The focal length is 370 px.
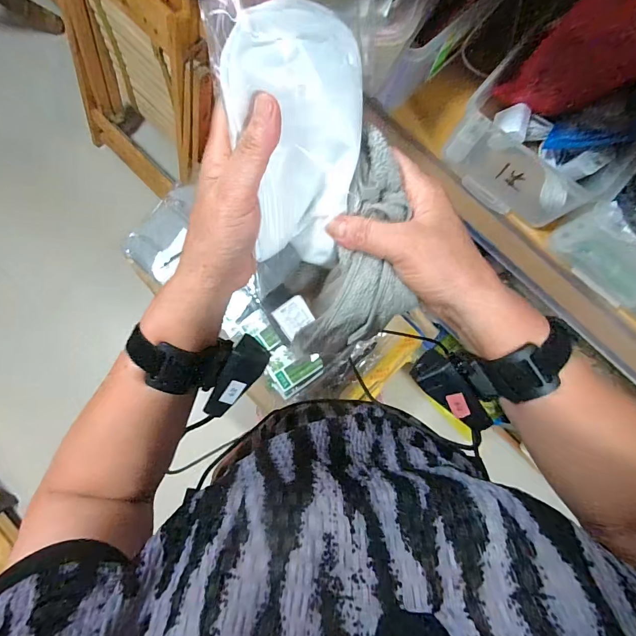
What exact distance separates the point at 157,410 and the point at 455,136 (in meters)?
0.512

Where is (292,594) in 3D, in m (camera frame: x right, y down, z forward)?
(-0.013, 0.124, 0.166)

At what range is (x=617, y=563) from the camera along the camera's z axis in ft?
0.645

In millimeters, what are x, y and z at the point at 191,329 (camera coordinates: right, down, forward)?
(-88, 8, 249)

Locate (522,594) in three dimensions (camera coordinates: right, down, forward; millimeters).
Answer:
(88, 121, 171)

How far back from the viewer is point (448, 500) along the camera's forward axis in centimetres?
21.3

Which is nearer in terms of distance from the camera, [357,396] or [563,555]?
[563,555]

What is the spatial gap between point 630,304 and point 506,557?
504mm

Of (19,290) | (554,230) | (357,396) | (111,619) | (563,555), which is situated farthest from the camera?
(19,290)

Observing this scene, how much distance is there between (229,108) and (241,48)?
0.029 meters

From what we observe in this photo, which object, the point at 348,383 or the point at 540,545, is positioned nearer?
the point at 540,545

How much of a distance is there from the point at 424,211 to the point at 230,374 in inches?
7.09

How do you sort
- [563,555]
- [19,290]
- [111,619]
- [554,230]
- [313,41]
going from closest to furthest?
[111,619]
[563,555]
[313,41]
[554,230]
[19,290]

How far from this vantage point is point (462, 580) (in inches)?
7.09

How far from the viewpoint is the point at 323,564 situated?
179mm

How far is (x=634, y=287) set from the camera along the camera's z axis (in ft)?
1.699

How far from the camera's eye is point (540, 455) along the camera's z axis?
0.301m

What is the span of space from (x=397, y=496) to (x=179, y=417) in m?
0.174

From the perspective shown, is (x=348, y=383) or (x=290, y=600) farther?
(x=348, y=383)

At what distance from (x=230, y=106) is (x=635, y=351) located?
0.634 metres

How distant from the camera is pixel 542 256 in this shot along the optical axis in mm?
572

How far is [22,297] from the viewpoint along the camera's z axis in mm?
1818

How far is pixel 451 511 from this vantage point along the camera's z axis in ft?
0.676
